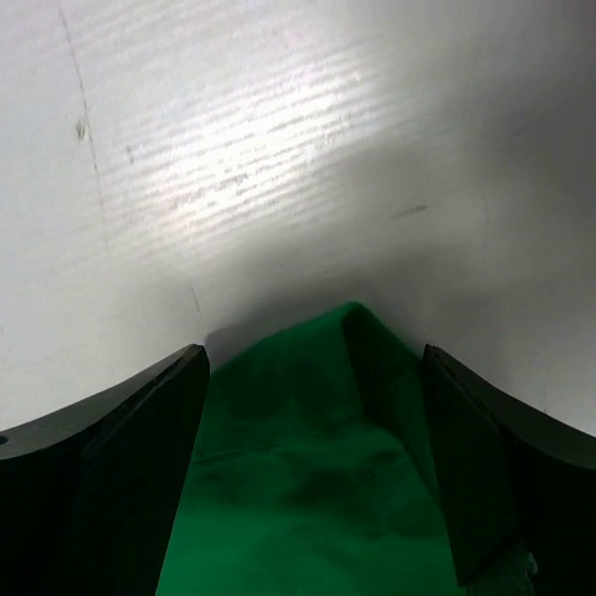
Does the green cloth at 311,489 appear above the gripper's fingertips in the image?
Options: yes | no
no
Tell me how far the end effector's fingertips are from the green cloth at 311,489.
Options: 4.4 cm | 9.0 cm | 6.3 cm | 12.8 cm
4.4 cm
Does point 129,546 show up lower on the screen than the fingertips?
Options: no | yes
yes
